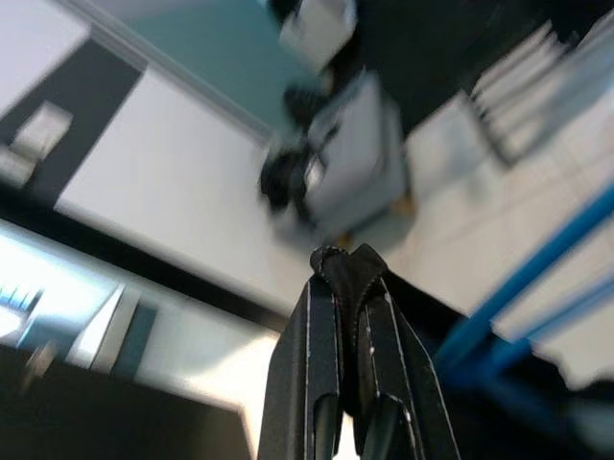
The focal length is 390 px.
Is point (330, 279) nearer to the point the photo was taken from than point (22, 99)? Yes or no?
Yes
Where along the depth axis is point (364, 275), counting from the camera? Roughly is fine. Write numbers in words.
Nine centimetres
I need to know: is point (576, 166) over 200 centimetres from the camera? Yes or no?
No
need distance point (22, 99) to point (576, 166)
Roughly is fine. Write numbers in words.
One hundred forty-nine centimetres
What's the range from the camera to point (368, 323)? Roughly is fine. Write numbers in words.
Seven centimetres
I'd like to know how much farther point (329, 255) is than point (417, 405) from where the camera is. Roughly is fine. Write numbers in words.
Four centimetres
